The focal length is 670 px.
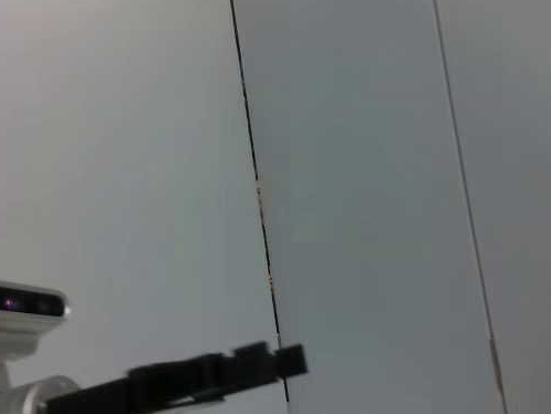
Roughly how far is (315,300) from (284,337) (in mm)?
100

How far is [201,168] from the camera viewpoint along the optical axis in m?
0.94

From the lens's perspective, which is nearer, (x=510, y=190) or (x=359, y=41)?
(x=510, y=190)

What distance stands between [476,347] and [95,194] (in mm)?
502

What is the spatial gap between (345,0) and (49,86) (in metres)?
0.39

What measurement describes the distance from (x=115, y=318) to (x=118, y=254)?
0.265ft

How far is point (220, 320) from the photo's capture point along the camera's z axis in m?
0.90

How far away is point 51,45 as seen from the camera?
0.88 m

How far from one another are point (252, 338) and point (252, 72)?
1.237 ft

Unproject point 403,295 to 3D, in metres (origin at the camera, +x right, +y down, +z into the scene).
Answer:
(0.136, 0.094, 0.706)

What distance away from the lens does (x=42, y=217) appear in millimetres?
825

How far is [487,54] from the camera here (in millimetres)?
596

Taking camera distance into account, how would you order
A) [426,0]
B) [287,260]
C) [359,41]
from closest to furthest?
[426,0] < [359,41] < [287,260]

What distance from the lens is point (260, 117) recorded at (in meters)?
0.96

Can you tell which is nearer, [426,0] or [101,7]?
[426,0]

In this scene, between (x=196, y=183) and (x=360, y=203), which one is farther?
(x=196, y=183)

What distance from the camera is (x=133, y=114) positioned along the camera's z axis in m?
0.91

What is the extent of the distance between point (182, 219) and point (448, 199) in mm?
395

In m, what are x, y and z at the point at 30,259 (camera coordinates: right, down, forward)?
(-0.290, 0.063, 0.810)

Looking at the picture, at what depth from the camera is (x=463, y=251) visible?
631 millimetres

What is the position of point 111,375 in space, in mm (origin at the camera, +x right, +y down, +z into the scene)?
(-201, 207, 827)

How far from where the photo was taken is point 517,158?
572 mm

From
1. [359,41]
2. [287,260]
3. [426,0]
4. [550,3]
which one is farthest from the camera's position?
[287,260]
